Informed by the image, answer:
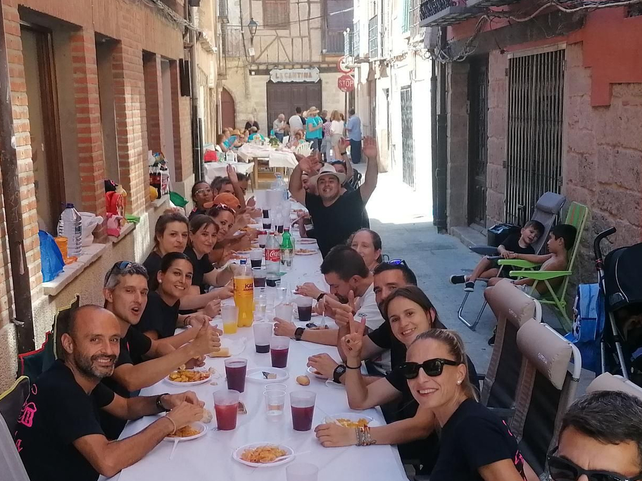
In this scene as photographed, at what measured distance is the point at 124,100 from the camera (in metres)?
10.4

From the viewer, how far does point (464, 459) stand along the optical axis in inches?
121

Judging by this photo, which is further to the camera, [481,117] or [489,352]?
[481,117]

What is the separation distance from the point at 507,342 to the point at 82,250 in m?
4.21

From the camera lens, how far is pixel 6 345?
17.9ft

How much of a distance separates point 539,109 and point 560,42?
1278mm

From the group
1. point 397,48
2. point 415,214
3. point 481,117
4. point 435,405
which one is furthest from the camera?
point 397,48

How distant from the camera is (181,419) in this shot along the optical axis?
3551 mm

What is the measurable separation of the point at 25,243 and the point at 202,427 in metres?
2.66

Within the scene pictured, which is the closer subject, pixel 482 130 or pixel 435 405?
pixel 435 405

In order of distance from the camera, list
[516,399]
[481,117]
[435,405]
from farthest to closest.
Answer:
1. [481,117]
2. [516,399]
3. [435,405]

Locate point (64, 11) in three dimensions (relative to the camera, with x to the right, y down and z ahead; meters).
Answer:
(-2.11, -1.87, 7.59)

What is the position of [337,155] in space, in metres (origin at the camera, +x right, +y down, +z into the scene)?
(0.38, -1.97, 21.55)

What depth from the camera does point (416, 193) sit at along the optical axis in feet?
67.1

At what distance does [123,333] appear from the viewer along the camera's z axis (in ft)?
15.1

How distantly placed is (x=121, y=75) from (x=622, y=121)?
5.47 m

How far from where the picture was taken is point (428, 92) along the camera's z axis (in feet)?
59.7

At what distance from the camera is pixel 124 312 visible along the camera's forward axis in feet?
14.8

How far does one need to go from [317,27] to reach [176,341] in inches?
1401

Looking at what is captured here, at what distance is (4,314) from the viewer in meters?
5.45

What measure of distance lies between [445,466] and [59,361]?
162 centimetres

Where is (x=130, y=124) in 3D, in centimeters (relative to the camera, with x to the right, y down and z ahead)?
(-221, -134, 1063)
